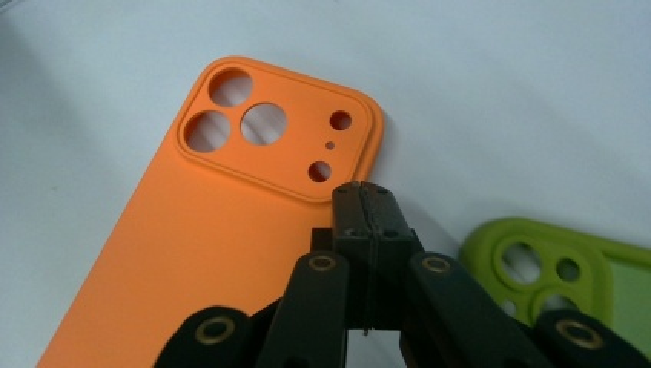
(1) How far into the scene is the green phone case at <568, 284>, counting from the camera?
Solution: 10.0 centimeters
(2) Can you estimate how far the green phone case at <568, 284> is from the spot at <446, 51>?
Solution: 9.7 centimeters
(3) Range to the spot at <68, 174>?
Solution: 13.3 centimeters
